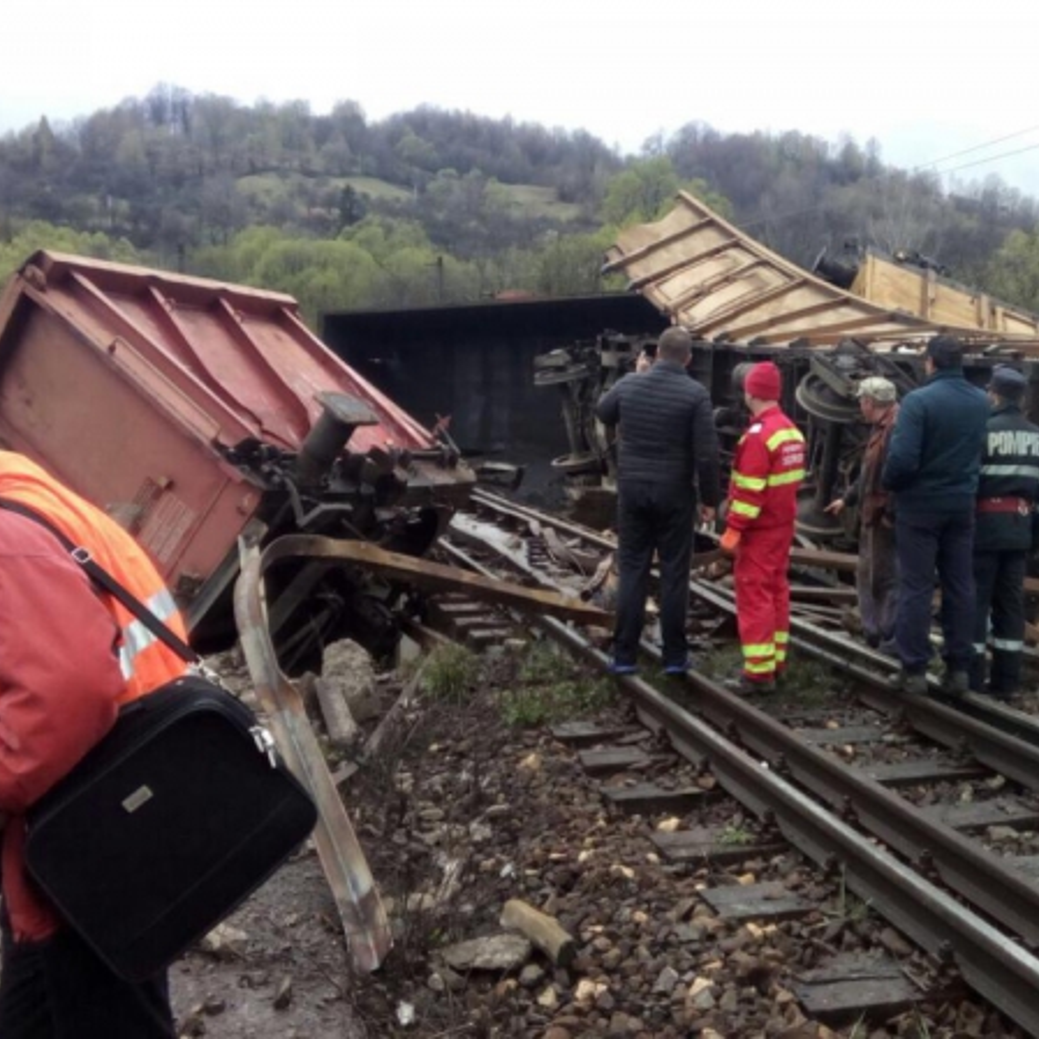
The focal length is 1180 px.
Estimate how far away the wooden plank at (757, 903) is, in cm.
400.4
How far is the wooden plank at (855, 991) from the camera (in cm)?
344.3
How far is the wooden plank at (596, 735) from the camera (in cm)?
567.2
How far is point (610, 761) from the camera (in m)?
5.336
